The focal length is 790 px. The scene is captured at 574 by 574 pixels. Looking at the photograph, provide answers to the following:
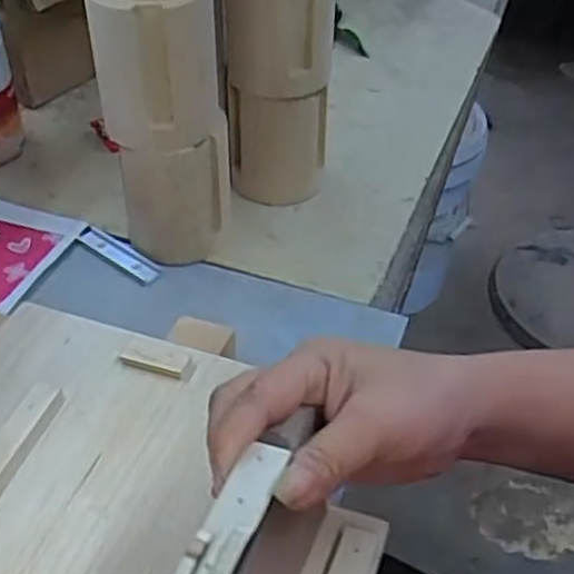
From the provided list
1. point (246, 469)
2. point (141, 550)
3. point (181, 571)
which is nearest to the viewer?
point (181, 571)

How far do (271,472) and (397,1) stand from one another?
0.774m

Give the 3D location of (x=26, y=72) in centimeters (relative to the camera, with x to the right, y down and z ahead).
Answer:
(-24.7, -20.2, 72.7)

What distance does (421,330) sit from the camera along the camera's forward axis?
154.1 centimetres

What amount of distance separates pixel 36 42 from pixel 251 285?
329 millimetres

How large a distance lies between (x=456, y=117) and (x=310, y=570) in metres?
0.523

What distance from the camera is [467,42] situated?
878 millimetres

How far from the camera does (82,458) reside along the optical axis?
1.375 ft

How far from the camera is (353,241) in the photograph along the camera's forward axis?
61.2 cm

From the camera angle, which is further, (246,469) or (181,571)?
(246,469)

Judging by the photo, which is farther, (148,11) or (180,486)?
(148,11)

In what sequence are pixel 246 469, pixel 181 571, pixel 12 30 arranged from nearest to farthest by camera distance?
pixel 181 571
pixel 246 469
pixel 12 30

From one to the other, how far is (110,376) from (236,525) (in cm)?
20.8

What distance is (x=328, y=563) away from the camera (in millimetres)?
351

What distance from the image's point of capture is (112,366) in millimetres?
466

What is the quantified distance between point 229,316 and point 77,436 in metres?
0.150

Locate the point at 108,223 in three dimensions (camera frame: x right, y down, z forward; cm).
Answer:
(-14.3, -5.2, 62.5)

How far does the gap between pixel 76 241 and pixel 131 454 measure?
23.2cm

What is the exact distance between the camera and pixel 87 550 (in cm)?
38.0

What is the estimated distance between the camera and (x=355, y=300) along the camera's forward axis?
1.849 ft

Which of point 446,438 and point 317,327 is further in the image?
point 317,327

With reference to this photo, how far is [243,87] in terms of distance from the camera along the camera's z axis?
0.565m

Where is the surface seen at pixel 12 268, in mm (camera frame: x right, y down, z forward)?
(-203, -14, 577)
